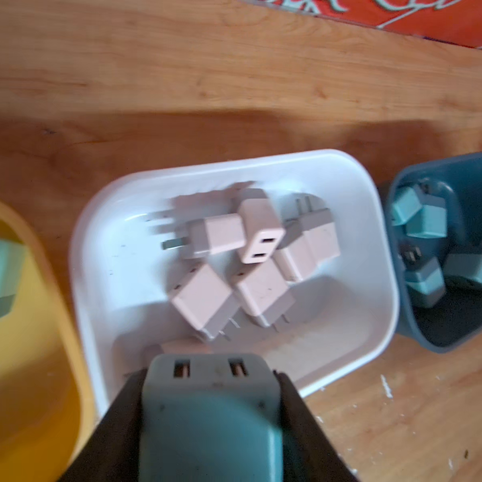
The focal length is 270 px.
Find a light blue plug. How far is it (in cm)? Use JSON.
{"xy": [470, 263], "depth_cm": 33.1}
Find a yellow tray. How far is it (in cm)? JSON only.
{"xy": [10, 425], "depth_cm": 17.9}
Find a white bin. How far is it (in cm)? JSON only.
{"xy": [342, 317], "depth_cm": 26.1}
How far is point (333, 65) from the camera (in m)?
0.328
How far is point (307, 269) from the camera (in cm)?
23.1
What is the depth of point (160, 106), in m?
0.243
